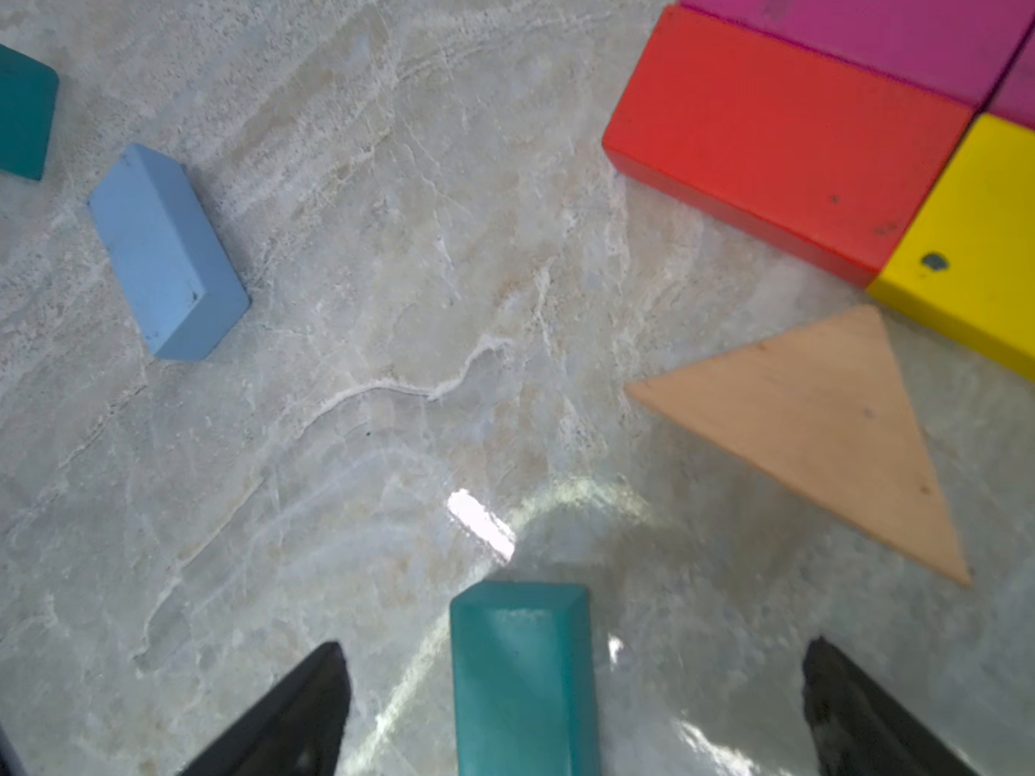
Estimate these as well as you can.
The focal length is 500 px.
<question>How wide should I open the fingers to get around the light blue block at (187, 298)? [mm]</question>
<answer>Somewhere near 32 millimeters.</answer>
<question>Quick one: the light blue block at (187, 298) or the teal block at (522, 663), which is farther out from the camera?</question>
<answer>The light blue block lies farther out.</answer>
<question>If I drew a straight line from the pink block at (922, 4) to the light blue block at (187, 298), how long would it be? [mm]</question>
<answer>I'd say 189 millimeters.</answer>
